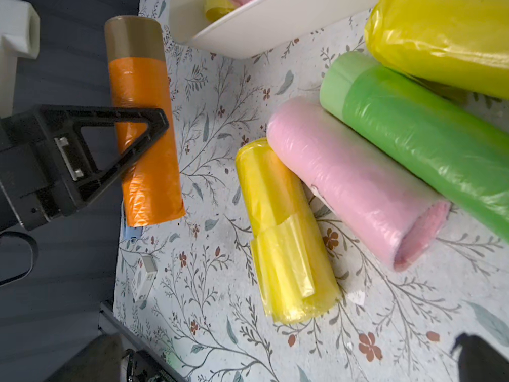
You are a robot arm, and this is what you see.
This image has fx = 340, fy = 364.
> In photo terms, if a rope tied to the pink roll at (396,214) is pulled leftwards, does the pink roll at (396,214) move away from the centre or toward the centre?
A: toward the centre
B: away from the centre
A: toward the centre
> Which direction, left or right, should a viewer glance to move from the green roll at (501,178) over to the pink roll at (396,214) in this picture?
A: left
B: right
A: left
